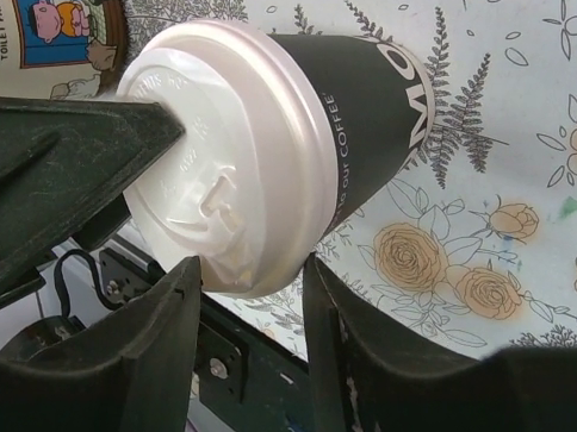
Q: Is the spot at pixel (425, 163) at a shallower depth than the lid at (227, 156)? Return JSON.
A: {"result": false}
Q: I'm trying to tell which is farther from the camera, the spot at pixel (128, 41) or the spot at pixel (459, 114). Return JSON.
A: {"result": "spot at pixel (128, 41)"}
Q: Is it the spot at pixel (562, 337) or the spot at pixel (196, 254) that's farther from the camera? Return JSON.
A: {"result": "spot at pixel (562, 337)"}
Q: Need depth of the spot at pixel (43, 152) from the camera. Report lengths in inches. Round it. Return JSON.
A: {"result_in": 5}
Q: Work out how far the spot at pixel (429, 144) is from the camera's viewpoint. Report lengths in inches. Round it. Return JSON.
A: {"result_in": 9}
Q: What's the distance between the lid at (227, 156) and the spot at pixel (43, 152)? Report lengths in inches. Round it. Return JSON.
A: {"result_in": 2}
